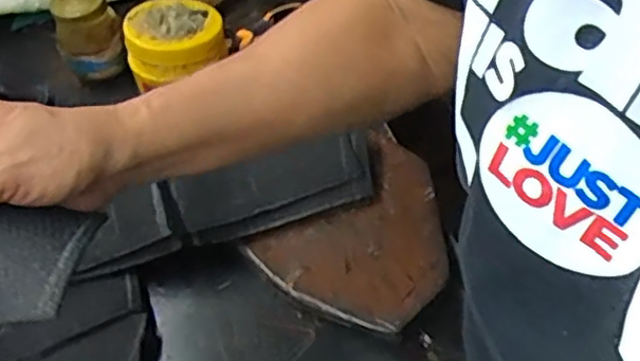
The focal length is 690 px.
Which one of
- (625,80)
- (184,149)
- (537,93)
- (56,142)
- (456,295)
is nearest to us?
(625,80)

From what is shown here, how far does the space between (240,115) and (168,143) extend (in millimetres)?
42

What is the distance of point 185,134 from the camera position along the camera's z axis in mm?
371

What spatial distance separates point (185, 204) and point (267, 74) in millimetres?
191

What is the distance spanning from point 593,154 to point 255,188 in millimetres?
372

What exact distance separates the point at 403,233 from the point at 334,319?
91 mm

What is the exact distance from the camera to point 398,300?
523 mm

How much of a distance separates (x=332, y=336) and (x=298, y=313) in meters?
0.033

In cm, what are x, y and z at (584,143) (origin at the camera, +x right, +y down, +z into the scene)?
(8.8, -1.2, 22.6)

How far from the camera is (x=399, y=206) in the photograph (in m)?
0.591

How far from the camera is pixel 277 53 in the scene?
39.6cm

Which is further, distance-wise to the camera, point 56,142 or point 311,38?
point 311,38

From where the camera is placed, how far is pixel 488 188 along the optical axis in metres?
0.262

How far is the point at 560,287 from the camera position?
0.255 m

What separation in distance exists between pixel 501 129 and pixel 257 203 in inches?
13.56

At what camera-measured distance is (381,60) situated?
404 millimetres

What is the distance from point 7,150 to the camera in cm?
33.2

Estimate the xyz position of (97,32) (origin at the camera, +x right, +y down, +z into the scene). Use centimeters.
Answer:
(-22.6, -15.0, 70.4)

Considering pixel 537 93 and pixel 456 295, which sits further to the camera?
pixel 456 295

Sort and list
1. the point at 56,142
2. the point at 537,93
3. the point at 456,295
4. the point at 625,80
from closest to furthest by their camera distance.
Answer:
the point at 625,80, the point at 537,93, the point at 56,142, the point at 456,295

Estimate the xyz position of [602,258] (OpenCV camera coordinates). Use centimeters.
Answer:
(9.9, 2.8, 23.8)

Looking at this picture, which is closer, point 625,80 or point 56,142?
point 625,80

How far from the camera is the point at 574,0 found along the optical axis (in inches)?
8.31
